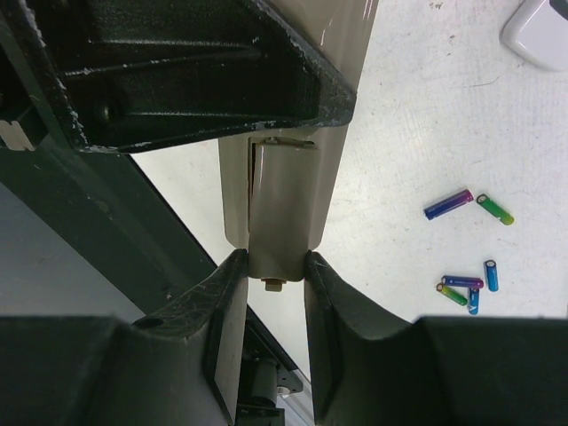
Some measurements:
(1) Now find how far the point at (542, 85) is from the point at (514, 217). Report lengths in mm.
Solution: 129
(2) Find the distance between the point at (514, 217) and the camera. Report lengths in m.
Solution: 0.333
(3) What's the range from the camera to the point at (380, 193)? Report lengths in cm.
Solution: 32.5
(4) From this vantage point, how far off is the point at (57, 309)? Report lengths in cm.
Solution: 47.2
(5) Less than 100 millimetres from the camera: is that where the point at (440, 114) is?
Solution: nope
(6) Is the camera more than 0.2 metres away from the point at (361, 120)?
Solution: yep
